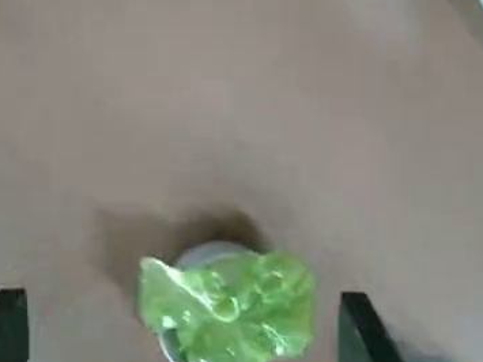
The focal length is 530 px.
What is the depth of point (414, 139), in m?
0.506
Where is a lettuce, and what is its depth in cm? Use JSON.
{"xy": [226, 317], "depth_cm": 41.0}
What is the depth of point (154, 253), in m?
0.450
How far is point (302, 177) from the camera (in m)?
0.477
